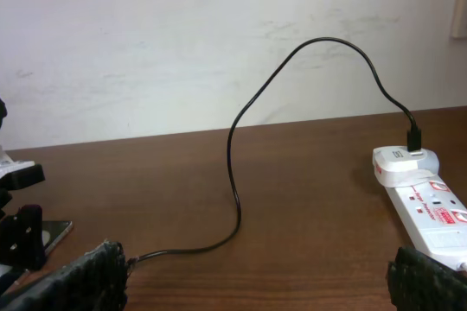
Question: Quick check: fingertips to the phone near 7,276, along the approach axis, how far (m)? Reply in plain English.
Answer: The forward offset of the phone near 7,276 from the gripper's fingertips along the tool axis is 0.163 metres.

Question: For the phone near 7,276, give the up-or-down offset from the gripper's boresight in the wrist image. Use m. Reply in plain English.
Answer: In the tool frame, the up-or-down offset from the tool line to the phone near 7,276 is 0.194 metres down.

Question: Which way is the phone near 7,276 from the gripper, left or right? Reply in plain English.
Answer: To reach the phone near 7,276, the hand has to go left.

